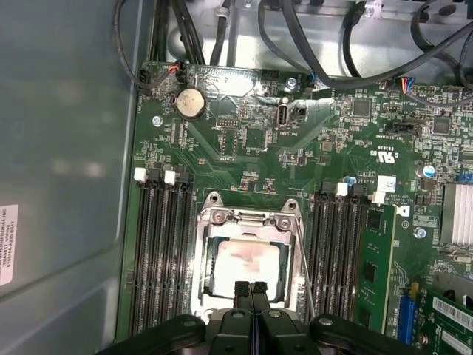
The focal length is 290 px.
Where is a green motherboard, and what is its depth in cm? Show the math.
Position in the image: (270, 138)
Edge pixels: (128, 202), (442, 205)
Size in the image = √((442 − 128)² + (205 − 202)²) = 314 px
True size ≈ 22.5 cm
Depth = focal length × true size ÷ size in the image = 290 × 22.5 ÷ 314 = 20.8 cm
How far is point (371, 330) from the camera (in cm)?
10.0
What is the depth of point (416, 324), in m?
0.193
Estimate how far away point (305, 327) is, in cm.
10.5
